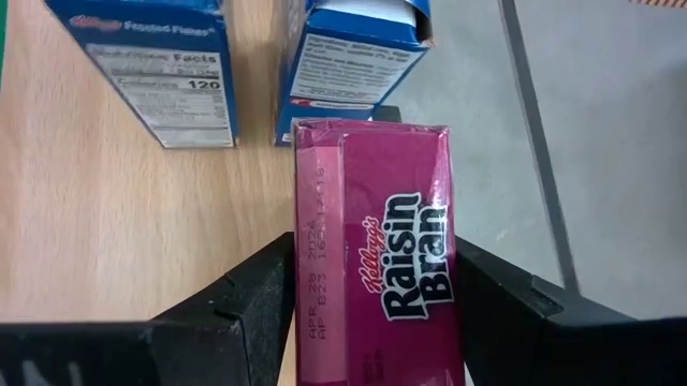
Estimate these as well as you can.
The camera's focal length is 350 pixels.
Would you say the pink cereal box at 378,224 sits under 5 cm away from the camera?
no

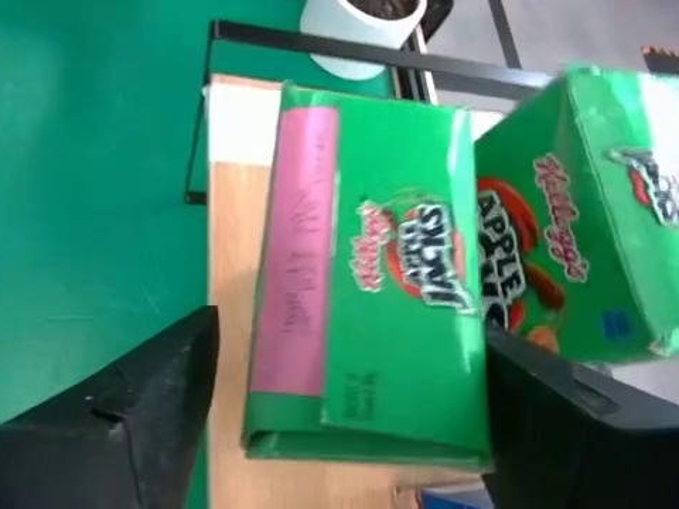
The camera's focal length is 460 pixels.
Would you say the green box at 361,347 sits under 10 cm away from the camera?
yes

